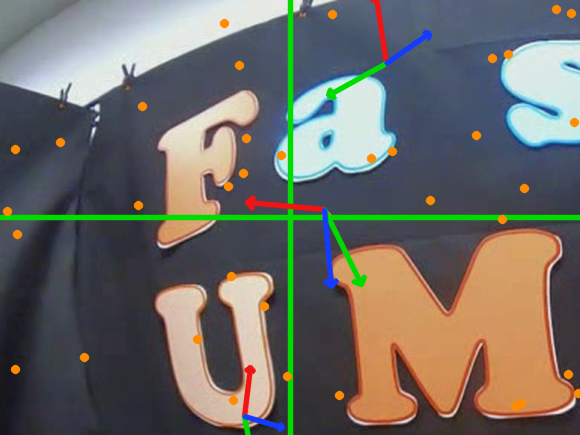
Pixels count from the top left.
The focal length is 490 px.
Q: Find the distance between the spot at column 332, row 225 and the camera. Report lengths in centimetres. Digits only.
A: 82.8
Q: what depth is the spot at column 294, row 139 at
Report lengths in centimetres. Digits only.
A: 91.7
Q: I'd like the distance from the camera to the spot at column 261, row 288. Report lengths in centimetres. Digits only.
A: 86.6
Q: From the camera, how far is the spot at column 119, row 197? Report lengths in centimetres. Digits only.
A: 114.8
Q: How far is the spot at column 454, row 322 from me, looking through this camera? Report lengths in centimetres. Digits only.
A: 67.9
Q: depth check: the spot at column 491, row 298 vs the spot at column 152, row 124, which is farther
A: spot at column 152, row 124
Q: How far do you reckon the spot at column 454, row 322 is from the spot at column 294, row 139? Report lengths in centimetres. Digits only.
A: 48.0
